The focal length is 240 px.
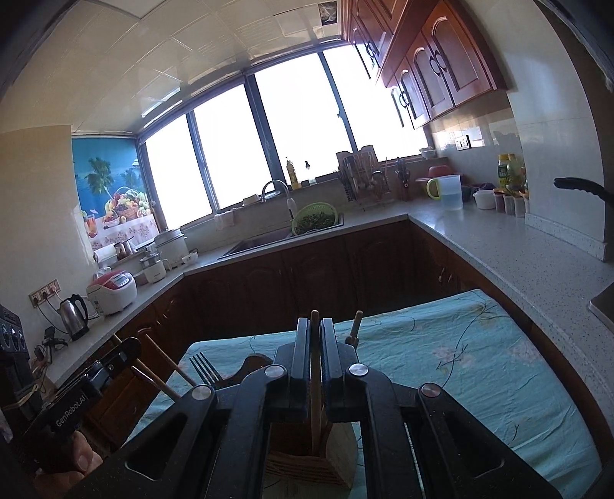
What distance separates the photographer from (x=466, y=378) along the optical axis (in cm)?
25.2

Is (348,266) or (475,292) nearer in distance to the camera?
(475,292)

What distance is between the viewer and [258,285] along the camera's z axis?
126.0 cm

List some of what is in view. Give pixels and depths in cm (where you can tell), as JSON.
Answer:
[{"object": "wooden chopstick", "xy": [316, 384]}, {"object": "brown wooden utensil handle", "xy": [250, 363], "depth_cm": 19.5}, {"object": "fork", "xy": [205, 369]}]

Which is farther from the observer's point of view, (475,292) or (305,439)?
(475,292)

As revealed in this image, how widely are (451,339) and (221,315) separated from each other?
1.317 meters

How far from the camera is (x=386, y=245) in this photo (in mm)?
1106

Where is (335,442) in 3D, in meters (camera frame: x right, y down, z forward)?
(0.020, 0.144, 0.150)

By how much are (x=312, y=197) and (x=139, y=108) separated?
1687 millimetres

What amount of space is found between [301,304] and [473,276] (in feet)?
3.016

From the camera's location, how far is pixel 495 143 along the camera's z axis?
74.7 cm

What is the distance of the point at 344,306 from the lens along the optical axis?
4.044 ft

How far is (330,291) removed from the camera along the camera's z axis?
1.215 meters

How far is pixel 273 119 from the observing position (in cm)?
148.4

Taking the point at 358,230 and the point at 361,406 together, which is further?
the point at 358,230

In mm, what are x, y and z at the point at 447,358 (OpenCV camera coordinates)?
(211, 148, 303)

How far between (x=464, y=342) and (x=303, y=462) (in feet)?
1.023

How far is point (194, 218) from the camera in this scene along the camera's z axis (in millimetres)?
1805
